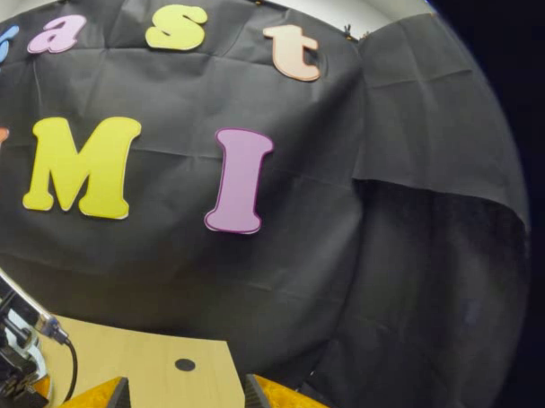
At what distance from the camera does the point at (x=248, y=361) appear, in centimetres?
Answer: Around 83.7 centimetres.
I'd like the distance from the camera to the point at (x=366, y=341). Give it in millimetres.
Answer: I'd estimate 836 millimetres.
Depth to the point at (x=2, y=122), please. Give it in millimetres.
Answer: Estimated at 623 millimetres.
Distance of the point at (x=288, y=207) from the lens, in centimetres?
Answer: The camera is 86.4 centimetres from the point at (x=288, y=207).
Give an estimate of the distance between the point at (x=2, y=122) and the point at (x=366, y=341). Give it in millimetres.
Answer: 1430 millimetres
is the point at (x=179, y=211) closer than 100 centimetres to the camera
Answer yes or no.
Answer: yes
